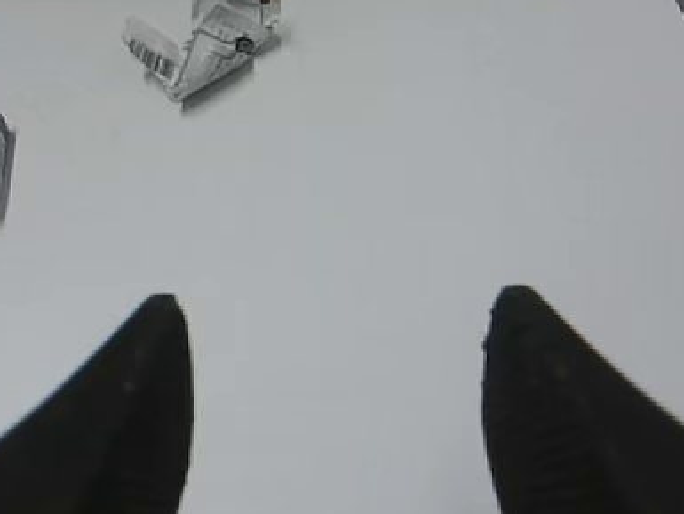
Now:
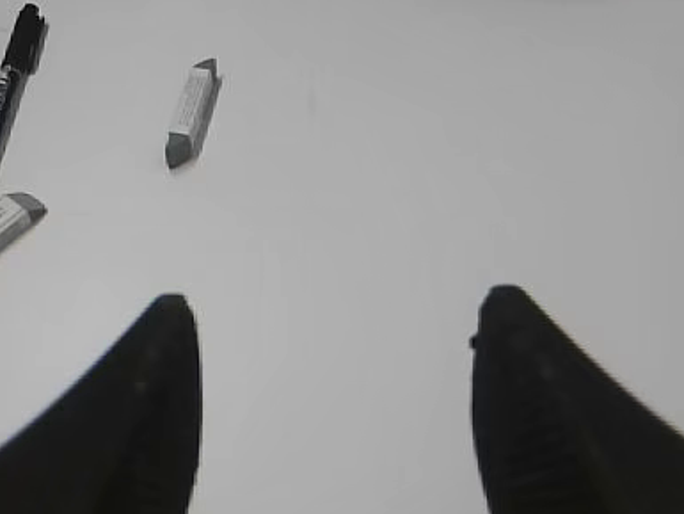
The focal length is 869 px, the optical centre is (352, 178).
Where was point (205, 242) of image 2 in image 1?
[28, 303]
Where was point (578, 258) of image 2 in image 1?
[403, 222]
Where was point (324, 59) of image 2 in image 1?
[118, 88]
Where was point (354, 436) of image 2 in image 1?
[218, 454]
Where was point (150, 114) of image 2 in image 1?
out of view
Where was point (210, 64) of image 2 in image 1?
out of view
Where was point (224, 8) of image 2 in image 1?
[4, 59]
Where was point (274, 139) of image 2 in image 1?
[82, 180]
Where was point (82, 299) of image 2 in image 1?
out of view
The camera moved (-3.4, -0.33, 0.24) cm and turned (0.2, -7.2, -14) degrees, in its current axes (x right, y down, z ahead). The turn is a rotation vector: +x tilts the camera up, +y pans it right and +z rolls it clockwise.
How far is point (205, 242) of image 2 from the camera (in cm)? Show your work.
Match in image 1: (28, 303)
Lens distortion: small
Without the rotation = (28, 303) rotated by (-0.2, 7.2, 14) degrees = (127, 235)
Disparity in x = 127 - 205 = -78 px
Pixels from centre = 127 - 352 = -225 px
Depth = (focal length × move right - pixels from centre × move ahead) / disparity = (869 × (-3.4) - (-225) × 0.24) / (-78) = (-2954.6 - (-54)) / (-78) = -2900.6 / (-78) = 37.2 cm
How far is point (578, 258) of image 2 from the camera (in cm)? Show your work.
Match in image 1: (403, 222)
Lens distortion: small
Without the rotation = (403, 222) rotated by (-0.2, 7.2, 14) degrees = (500, 250)
Disparity in x = 500 - 578 = -78 px
Pixels from centre = 500 - 352 = 148 px
Depth = (focal length × move right - pixels from centre × move ahead) / disparity = (869 × (-3.4) - 148 × 0.24) / (-78) = (-2954.6 - 35.52) / (-78) = -2990.12 / (-78) = 38.3 cm
